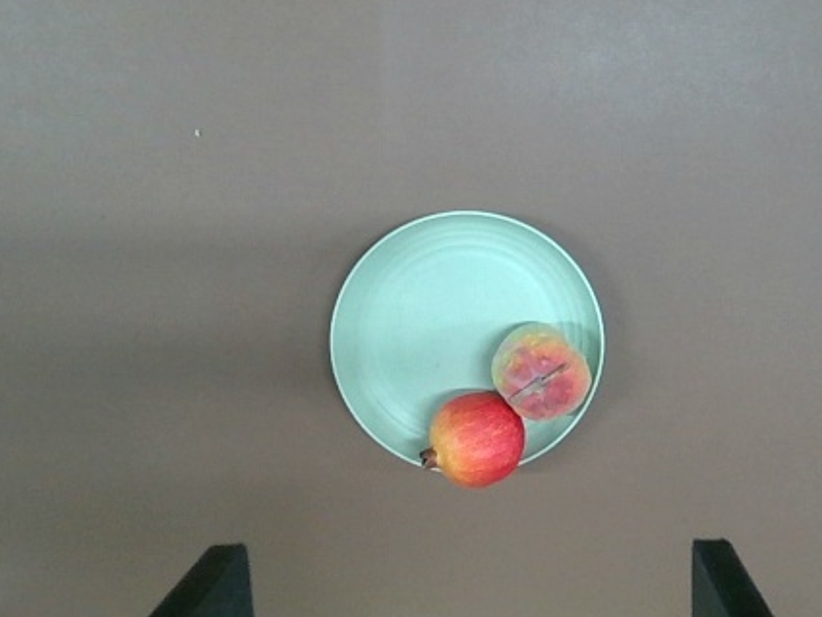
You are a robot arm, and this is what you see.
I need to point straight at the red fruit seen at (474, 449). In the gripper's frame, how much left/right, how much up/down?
2.2 centimeters to the left, 12.2 centimeters down
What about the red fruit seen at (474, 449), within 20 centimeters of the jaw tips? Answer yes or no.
no
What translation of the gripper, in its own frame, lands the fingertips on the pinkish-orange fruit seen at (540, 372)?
3.0 centimeters to the right, 5.8 centimeters down, 41.8 centimeters forward
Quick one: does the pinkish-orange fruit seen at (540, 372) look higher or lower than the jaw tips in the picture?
higher
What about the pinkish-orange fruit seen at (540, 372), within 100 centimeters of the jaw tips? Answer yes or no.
yes
